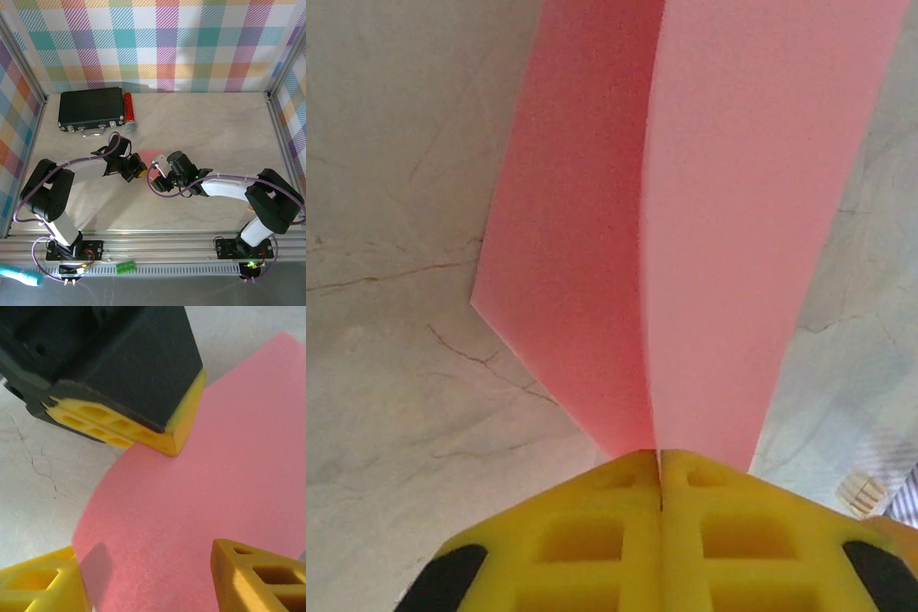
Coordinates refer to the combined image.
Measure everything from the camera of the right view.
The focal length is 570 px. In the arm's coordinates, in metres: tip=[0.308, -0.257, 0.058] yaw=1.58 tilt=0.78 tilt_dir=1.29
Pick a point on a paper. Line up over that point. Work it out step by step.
Paper: pixel (780, 132)
Going straight down, the gripper lands at: (612, 436)
Error right in the picture ≈ 0.072 m
Error up in the picture ≈ 0.027 m
Picture right, in the arm's axes = (cos(yaw), sin(yaw)) = (cos(1.58), sin(1.58)) = (-0.009, 1.000)
Picture up, in the arm's axes = (-sin(yaw), cos(yaw)) = (-1.000, -0.009)
Move = error right × picture right + error up × picture up = 0.072 × (-0.009, 1.000) + 0.027 × (-1.000, -0.009) = (-0.028, 0.072) m
New position = tip + move = (0.308, -0.257) + (-0.028, 0.072) = (0.280, -0.185) m
Length of the move = √((-0.028)² + 0.072²) = 0.077 m
Already lined up (within 0.02 m)? 0.077 ≥ 0.02, so no
